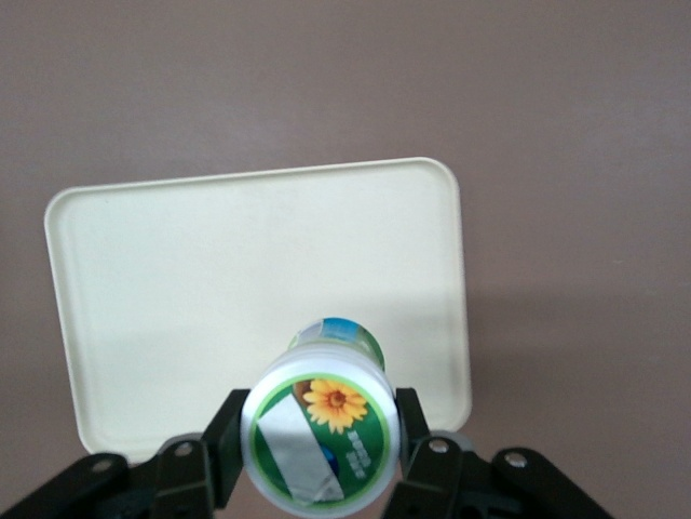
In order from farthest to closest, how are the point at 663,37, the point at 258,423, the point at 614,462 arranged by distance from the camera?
the point at 614,462
the point at 663,37
the point at 258,423

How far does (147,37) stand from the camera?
37.7 centimetres

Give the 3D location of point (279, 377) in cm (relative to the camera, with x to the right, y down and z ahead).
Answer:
(-2.3, 3.8, 13.6)

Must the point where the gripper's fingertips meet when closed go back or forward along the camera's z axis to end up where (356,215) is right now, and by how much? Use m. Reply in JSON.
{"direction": "forward", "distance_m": 0.238}

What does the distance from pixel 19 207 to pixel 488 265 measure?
0.450m

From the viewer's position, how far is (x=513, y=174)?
1.282 ft

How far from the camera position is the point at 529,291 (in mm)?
403

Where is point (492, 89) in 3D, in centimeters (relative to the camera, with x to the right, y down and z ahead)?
(13.1, -15.8, 38.2)

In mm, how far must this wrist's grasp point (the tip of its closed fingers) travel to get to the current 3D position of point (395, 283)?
252

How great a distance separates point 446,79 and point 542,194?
140mm

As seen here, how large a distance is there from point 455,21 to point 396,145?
0.123 metres

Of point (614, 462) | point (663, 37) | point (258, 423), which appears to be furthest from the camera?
point (614, 462)

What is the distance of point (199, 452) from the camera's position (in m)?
0.104

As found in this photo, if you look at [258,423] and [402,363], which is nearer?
[258,423]

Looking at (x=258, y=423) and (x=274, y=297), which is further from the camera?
(x=274, y=297)

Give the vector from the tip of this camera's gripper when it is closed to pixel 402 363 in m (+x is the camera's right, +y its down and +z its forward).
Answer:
(0.060, 0.048, 0.253)

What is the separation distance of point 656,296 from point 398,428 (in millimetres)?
391

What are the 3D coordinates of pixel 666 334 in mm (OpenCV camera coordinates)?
(313, 74, 408)

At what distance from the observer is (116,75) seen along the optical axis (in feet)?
1.246

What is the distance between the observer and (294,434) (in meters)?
0.136

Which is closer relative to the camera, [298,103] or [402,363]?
[298,103]

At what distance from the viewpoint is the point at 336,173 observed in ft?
1.274

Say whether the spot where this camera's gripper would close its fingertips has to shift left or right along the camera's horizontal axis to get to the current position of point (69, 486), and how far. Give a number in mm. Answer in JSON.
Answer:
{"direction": "left", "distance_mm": 53}

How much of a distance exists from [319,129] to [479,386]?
295mm

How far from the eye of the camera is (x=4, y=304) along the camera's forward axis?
1.315 ft

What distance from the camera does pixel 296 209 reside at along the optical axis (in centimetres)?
39.2

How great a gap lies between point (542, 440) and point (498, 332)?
124 millimetres
